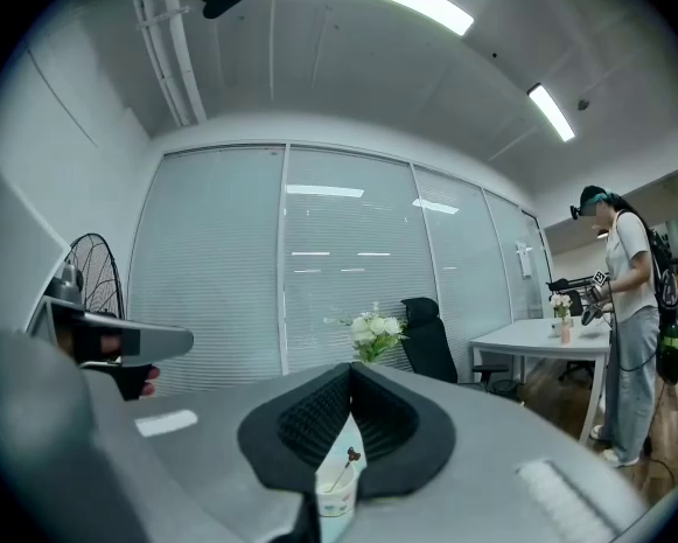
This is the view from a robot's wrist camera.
- Estimate depth: pixel (376,260).
[1] 228.9cm
[2] 113.8cm
- 2
- Now find how far the black swivel chair seen at (427,326) is from pixel (378,175).
[1] 61.0cm
[2] 236.6cm
[3] 120.1cm
- 3
- Which one is closer to the lens, the black swivel chair seen at (427,326) or pixel (495,321), in this image?
[1] pixel (495,321)
[2] the black swivel chair seen at (427,326)
- 2
- Give the depth of pixel (511,229) relative to the camera.
[1] 301.6cm
[2] 98.2cm
[3] 172.1cm
- 3
- What's the depth of pixel (212,298) in this frame?
[1] 63.0cm
[2] 44.5cm
[3] 125.9cm
[4] 89.1cm
- 4
- I want to know how far pixel (317,359) is from the camera.
[1] 148.5cm
[2] 378.8cm
[3] 237.2cm
[4] 92.9cm
- 4
